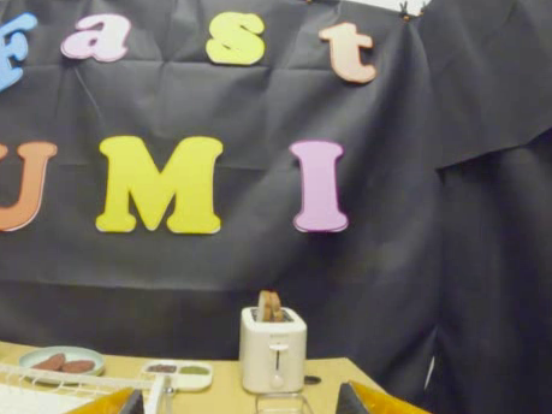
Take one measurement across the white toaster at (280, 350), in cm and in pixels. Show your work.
Actual size ≈ 12.7 cm
Edges: (241, 350), (306, 350)
Size in pixels = 306 - 241 = 65 px
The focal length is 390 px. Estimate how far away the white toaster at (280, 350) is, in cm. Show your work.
Distance from the camera = focal length * actual size / size in pixels = 390 * 12.7 / 65 = 76.2 cm
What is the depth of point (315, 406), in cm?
68.7
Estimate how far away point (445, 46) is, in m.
1.01
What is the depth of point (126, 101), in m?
1.07
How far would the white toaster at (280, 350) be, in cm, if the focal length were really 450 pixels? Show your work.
Distance from the camera = focal length * actual size / size in pixels = 450 * 12.7 / 65 = 87.9 cm
